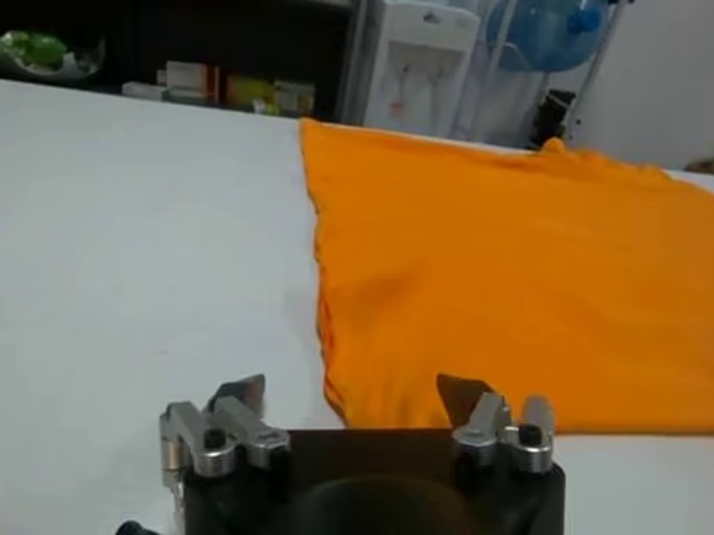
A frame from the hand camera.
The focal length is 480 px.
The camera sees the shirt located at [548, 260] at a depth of 0.394m.
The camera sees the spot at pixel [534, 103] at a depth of 1.959m.
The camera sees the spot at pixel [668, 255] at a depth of 0.442m.
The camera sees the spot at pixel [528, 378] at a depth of 0.274m.
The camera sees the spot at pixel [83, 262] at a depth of 0.293m.
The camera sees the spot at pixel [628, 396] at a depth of 0.278m.
